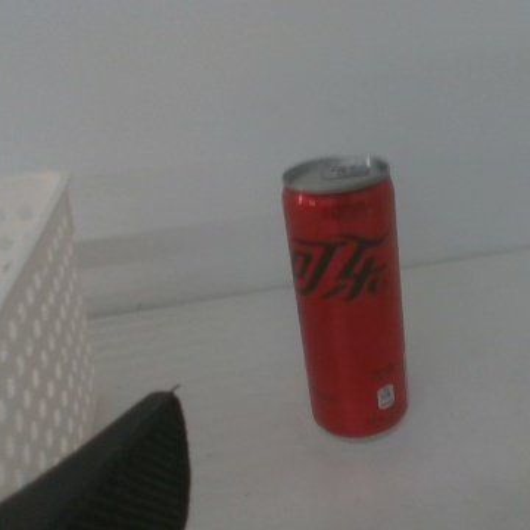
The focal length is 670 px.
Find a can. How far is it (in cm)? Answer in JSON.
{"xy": [343, 295], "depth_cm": 31.5}
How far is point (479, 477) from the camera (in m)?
0.340
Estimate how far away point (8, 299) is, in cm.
23.9
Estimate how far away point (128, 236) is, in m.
0.512
